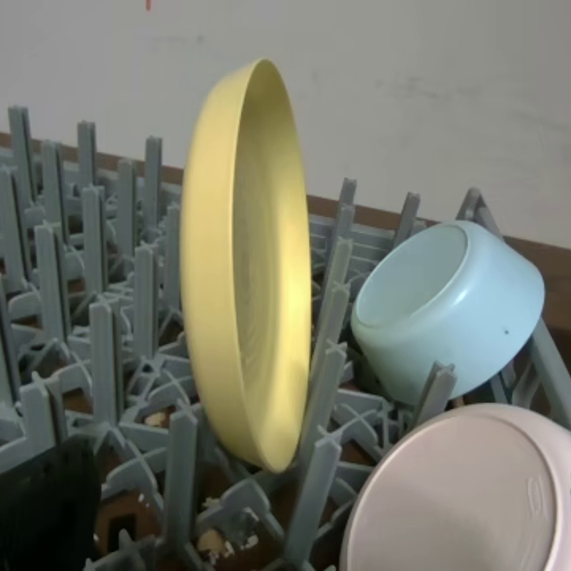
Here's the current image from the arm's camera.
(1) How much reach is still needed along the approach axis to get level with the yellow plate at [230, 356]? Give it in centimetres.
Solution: approx. 6.5 cm
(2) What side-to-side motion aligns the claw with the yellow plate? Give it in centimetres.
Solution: 3.3 cm left
